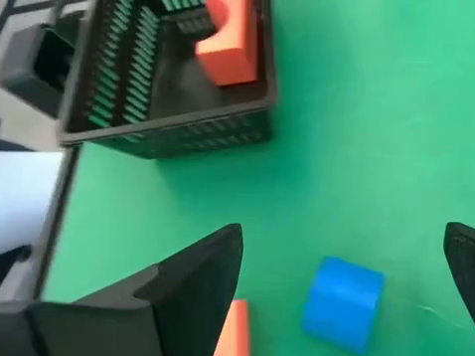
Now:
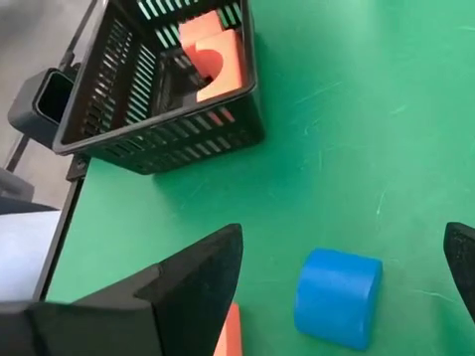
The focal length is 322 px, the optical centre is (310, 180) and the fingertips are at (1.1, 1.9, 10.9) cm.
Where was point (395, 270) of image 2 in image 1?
[396, 282]
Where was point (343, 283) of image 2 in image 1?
[350, 292]
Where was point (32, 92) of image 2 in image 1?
[24, 51]
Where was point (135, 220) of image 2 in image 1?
[137, 205]
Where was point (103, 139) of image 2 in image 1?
[114, 134]
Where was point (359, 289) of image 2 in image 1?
[365, 300]
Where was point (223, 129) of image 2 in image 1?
[235, 130]
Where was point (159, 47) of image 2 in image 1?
[162, 10]
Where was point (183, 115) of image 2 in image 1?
[199, 121]
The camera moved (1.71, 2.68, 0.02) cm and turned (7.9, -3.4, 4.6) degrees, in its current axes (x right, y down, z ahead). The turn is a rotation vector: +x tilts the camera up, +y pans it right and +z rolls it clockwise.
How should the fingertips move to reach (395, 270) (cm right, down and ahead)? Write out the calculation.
Same point in image 1: (396, 282)
Lens distortion: small
Without the rotation = (396, 282) rotated by (-7.9, 3.4, -4.6) degrees = (433, 327)
Parallax in y = 327 − 270 = 57 px
Pixels from centre = 327 − 180 = 147 px
Depth = (focal length × move down − pixels from centre × move ahead) / parallax = (322 × 2.68 − 147 × 0.02) / 57 = (862.96 − 2.94) / 57 = 860.02 / 57 = 15.1 cm
Right of the camera = (x − centre x) × depth / focal length = (395 − 310) × 15.1 / 322 = 4.0 cm
Down from the camera = (y − centre y) × depth / focal length = (270 − 180) × 15.1 / 322 = 4.2 cm
From the fingertips = (right, down, depth) − fingertips = (4.0, 4.2, 15.1) − (1.1, 1.9, 10.9) = (2.9, 2.3, 4.2) cm
Between the fingers? no
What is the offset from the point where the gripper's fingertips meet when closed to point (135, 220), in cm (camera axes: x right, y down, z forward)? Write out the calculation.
Same point in image 1: (137, 205)
Lens distortion: small
Without the rotation = (137, 205) rotated by (-7.9, 3.4, -4.6) degrees = (162, 262)
Parallax in y = 262 − 220 = 42 px
Pixels from centre = 262 − 180 = 82 px
Depth = (focal length × move down − pixels from centre × move ahead) / parallax = (322 × 2.68 − 82 × 0.02) / 42 = (862.96 − 1.64) / 42 = 861.32 / 42 = 20.5 cm
Right of the camera ≈ -11.3 cm
Down from the camera ≈ 2.5 cm
From the fingertips = (right, down, depth) − fingertips = (-11.3, 2.5, 20.5) − (1.1, 1.9, 10.9) = (-12.4, 0.6, 9.6) cm
Between the fingers? no
